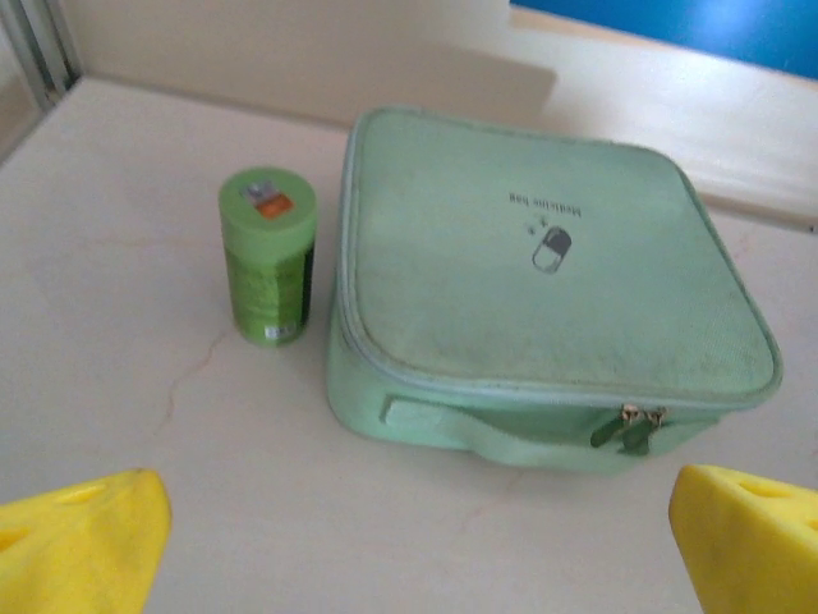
[request] Determine whether the green canister is wider than 0.063 m.
[reply] no
[request] What's the distance to the case from the camera position? (Unit: m) Digits only.
[reply] 0.276
[request] Determine whether the case is narrower than 0.6 m.
[reply] yes
[request] Report the depth value at the green canister. (Unit: m) Digits only.
[reply] 0.251
